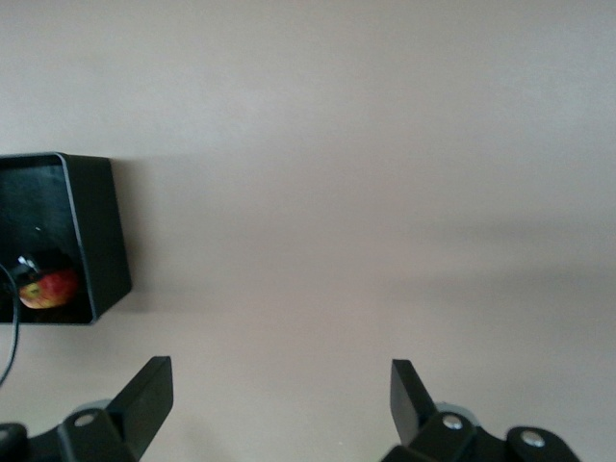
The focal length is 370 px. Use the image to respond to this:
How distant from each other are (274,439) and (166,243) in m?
0.387

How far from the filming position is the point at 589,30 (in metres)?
0.450

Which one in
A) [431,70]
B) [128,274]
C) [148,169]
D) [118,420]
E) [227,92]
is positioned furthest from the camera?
[128,274]

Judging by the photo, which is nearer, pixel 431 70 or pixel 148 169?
pixel 431 70

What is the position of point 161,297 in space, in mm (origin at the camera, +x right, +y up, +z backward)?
(-248, -109, -618)

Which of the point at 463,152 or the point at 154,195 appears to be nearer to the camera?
the point at 463,152

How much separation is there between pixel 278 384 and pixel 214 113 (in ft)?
1.455

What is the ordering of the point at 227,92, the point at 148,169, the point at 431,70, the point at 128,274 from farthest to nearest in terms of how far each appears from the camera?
the point at 128,274
the point at 148,169
the point at 227,92
the point at 431,70

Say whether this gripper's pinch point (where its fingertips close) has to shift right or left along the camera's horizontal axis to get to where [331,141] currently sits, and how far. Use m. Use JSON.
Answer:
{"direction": "right", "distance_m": 0.040}

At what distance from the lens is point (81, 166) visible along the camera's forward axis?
512 millimetres

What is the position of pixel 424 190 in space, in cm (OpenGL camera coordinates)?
(15.9, 5.9, -51.9)

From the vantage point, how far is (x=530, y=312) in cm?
53.3

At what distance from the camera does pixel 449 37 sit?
473 mm

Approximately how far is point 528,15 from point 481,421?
57.8 cm

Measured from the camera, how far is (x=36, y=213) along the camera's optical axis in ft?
2.023

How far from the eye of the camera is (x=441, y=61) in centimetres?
48.1

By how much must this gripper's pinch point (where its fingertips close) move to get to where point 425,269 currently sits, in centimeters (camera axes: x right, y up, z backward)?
(17.9, 0.7, -37.8)

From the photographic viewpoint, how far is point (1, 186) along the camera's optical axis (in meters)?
0.615

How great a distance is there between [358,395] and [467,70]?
0.505m

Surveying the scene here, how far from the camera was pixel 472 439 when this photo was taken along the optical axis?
0.098m

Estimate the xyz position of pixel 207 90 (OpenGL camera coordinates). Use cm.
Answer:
(-14.8, 20.4, -53.4)

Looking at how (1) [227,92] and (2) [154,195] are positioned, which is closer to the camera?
(1) [227,92]

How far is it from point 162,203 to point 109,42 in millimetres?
244

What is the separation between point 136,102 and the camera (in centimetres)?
55.3

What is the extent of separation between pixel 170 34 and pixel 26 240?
1.394ft

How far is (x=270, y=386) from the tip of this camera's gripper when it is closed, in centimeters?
50.4

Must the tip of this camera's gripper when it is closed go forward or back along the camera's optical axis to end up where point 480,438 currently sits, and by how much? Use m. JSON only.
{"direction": "back", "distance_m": 0.062}
